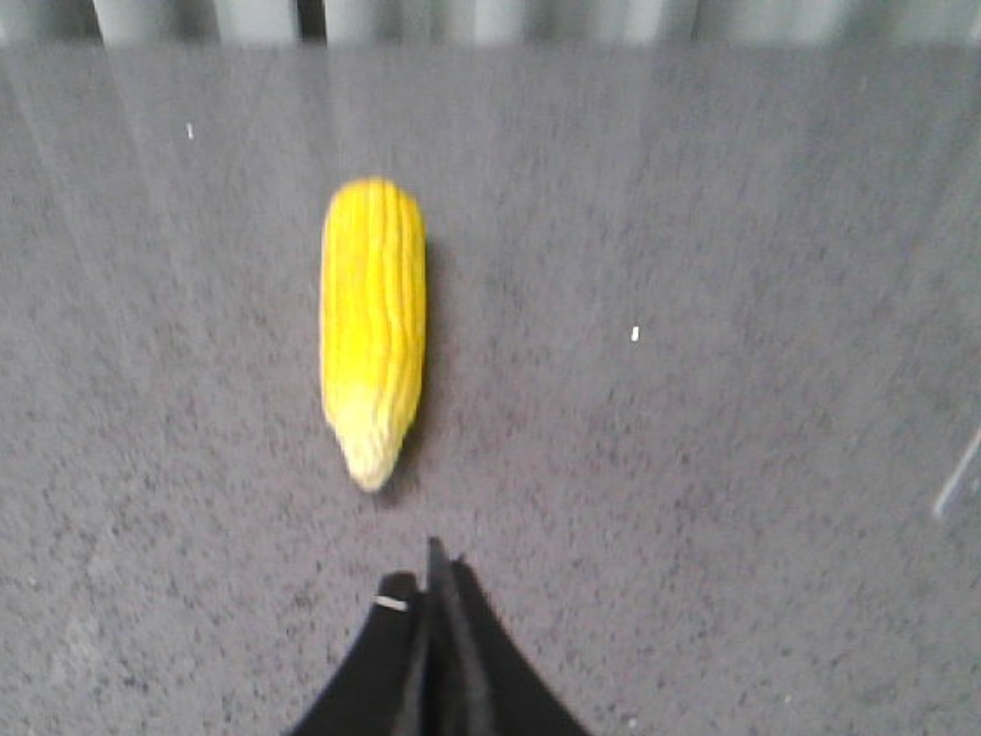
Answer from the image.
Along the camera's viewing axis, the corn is 385 mm out.
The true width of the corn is 44 mm.
